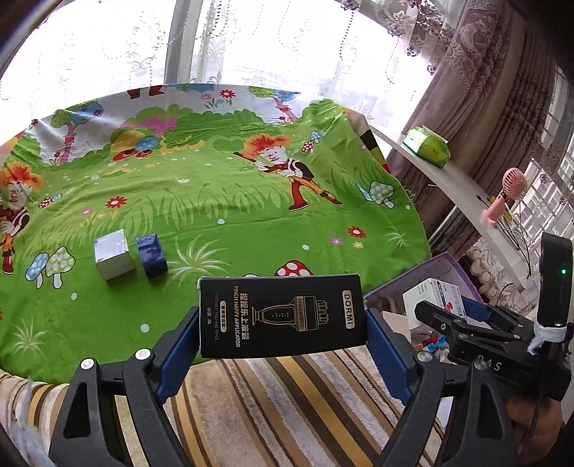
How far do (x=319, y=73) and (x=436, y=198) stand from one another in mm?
947

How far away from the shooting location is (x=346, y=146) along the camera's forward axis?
17.62 inches

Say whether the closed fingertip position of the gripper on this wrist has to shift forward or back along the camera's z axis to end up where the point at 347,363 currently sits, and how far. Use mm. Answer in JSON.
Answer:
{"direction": "forward", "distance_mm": 20}

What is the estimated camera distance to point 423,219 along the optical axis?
3.834 ft

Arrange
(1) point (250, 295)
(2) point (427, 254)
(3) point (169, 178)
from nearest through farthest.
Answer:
1. (1) point (250, 295)
2. (3) point (169, 178)
3. (2) point (427, 254)

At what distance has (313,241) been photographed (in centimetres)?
31.9

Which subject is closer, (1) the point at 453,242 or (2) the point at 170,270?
(2) the point at 170,270

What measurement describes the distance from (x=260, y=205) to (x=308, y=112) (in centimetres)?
33.2

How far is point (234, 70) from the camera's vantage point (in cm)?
47.8

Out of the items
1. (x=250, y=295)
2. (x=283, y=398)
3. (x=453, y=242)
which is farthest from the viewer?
(x=453, y=242)

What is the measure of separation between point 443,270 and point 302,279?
46.1 centimetres

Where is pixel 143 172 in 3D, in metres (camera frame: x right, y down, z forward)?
(-0.267, -0.144, 0.345)

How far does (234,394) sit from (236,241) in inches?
7.82

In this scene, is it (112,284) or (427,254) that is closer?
(112,284)

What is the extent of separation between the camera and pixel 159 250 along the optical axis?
0.22 meters

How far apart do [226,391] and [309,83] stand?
0.79m

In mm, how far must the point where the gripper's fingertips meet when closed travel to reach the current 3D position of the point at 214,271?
144

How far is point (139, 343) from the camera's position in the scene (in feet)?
0.56

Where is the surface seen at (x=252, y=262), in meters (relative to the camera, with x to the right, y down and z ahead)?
(-0.038, 0.018, 0.270)

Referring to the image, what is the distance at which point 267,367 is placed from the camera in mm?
147

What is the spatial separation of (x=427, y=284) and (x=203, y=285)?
186 millimetres

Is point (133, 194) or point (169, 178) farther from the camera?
point (169, 178)

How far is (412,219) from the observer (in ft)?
1.33

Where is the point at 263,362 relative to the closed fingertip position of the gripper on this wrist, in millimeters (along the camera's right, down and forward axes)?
(-15, 52, 23)

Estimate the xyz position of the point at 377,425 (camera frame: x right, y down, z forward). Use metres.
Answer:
(0.064, 0.119, 0.104)

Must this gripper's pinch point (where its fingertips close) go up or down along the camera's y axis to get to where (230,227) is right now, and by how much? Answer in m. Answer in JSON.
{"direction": "up", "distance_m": 0.064}

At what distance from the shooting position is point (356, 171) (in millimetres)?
444
